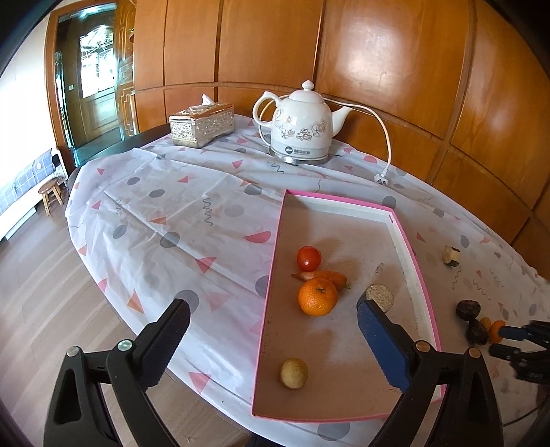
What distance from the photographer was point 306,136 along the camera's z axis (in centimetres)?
41.9

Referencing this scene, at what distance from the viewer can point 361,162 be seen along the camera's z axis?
0.501 meters

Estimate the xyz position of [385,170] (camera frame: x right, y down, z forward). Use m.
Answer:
(0.251, -0.154, 0.407)

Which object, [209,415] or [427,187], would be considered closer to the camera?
[209,415]

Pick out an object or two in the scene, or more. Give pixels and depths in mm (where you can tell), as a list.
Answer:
- carrot [327, 275]
- white ceramic kettle [303, 124]: 404 mm
- silver tissue box [201, 125]: 479 mm
- round brown slice [380, 296]: 199 mm
- tomato [308, 258]: 238 mm
- pink tray [343, 240]: 293 mm

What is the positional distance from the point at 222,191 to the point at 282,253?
0.175 metres

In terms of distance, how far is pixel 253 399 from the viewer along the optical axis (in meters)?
0.123

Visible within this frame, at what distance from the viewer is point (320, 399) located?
0.481ft

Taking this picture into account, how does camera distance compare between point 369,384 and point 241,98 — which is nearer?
point 369,384

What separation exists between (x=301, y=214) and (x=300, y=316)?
16.7 cm

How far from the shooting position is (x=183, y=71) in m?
0.623

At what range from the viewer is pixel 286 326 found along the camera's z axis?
0.198m

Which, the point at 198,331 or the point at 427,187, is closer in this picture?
the point at 198,331

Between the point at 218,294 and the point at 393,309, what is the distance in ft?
0.677

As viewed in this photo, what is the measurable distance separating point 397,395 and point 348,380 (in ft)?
0.206

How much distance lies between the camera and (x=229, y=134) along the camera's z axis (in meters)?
0.588

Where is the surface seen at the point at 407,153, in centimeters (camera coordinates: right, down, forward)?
(35.6, -22.9, 44.4)

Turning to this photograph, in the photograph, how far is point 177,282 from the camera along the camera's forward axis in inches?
8.82
